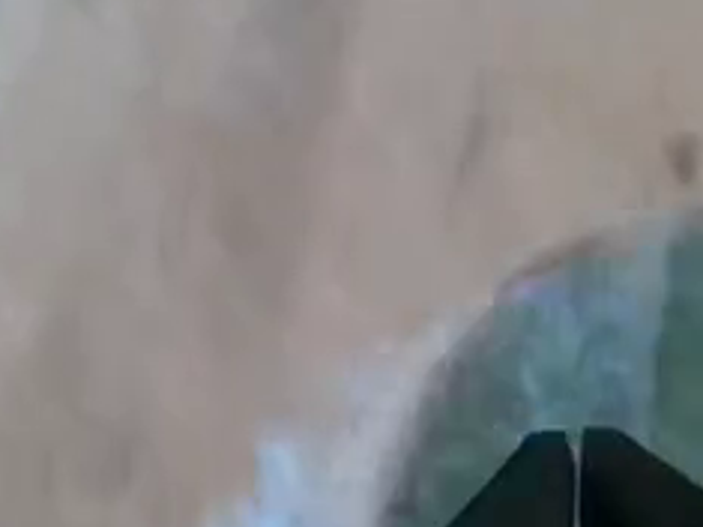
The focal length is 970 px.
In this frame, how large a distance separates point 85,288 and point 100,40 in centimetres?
6.3

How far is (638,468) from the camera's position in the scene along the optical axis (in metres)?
0.09

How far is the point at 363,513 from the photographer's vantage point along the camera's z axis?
196 mm

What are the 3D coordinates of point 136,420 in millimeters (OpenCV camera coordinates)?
(-44, 33, 210)

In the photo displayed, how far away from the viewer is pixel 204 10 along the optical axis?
0.25 metres

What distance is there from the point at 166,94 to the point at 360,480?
103 millimetres

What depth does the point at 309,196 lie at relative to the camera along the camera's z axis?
22.4 centimetres

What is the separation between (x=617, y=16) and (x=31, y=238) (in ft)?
0.48

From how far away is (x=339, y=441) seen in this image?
0.664ft

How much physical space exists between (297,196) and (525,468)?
14.0 centimetres

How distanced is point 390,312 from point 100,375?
0.06 m

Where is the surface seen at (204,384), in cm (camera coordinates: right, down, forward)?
(-3.0, 2.6, 21.0)

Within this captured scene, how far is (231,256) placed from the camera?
22.1 centimetres

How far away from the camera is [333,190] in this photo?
0.734ft

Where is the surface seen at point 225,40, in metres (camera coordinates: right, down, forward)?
(-0.029, -0.053, 0.242)

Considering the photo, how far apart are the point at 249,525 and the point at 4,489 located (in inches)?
2.02

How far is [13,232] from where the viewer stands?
9.09 inches

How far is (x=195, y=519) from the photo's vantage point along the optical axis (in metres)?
0.20
